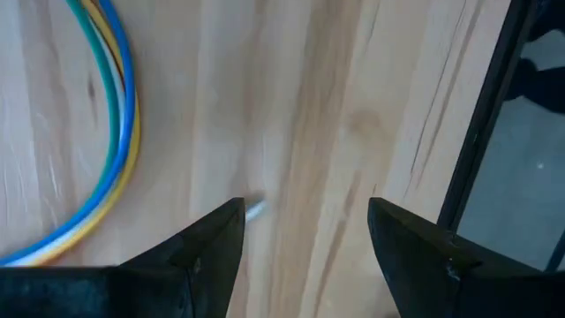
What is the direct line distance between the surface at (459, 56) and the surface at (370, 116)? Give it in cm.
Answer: 6.8 centimetres
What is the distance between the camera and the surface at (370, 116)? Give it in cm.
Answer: 18.5 centimetres
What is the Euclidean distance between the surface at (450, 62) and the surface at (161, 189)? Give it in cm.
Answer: 20.0 centimetres
